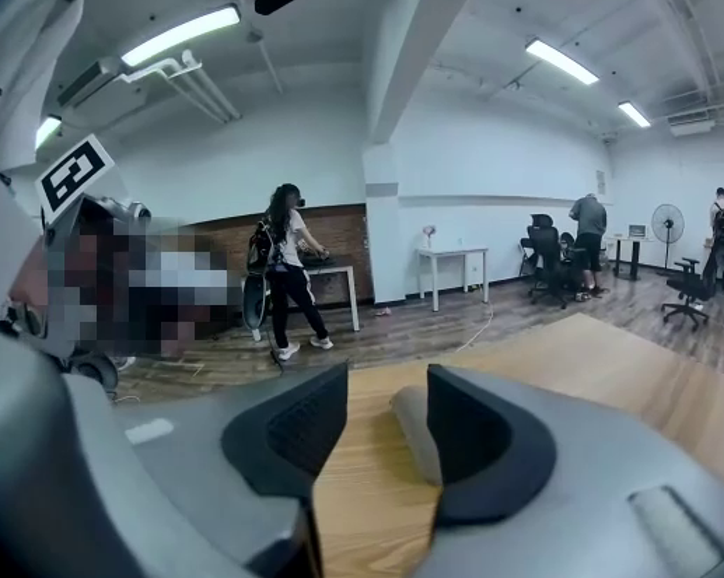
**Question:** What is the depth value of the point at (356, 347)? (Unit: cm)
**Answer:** 197.8cm

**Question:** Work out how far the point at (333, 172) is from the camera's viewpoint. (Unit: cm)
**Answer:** 236.5cm

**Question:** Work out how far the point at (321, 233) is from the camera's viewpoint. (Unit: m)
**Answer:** 2.654m

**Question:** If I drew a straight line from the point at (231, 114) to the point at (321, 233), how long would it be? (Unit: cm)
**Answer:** 197.4cm

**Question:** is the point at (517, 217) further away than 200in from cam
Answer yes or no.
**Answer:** No

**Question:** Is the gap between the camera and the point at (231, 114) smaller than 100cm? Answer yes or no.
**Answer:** No

